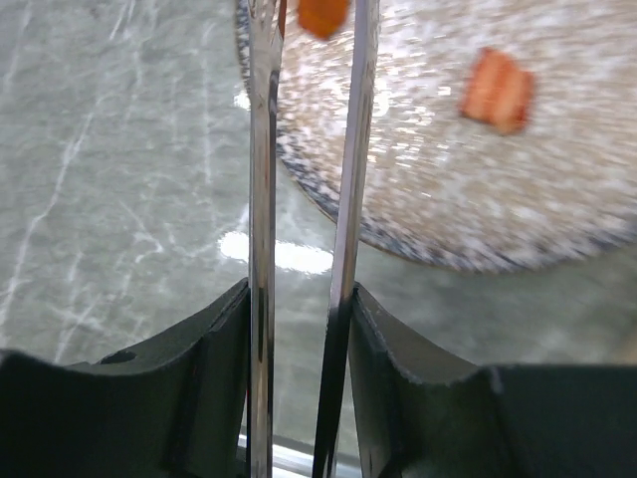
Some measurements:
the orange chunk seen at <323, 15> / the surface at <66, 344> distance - 12 inches
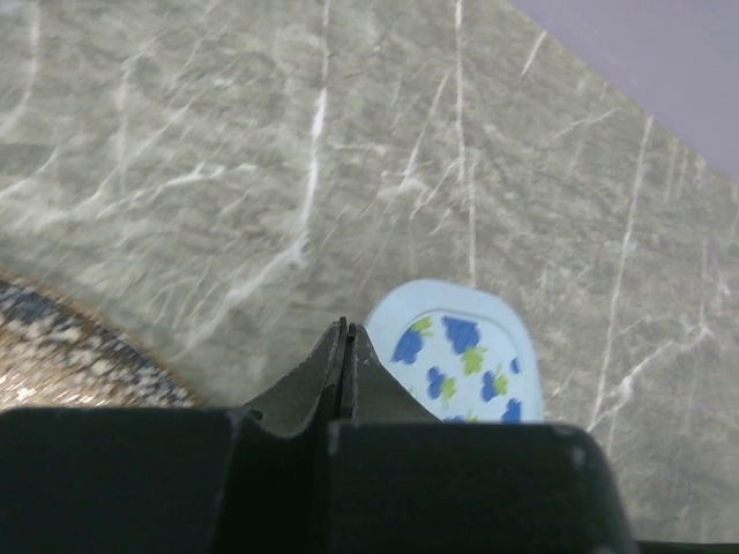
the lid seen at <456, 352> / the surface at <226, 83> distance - 7 inches
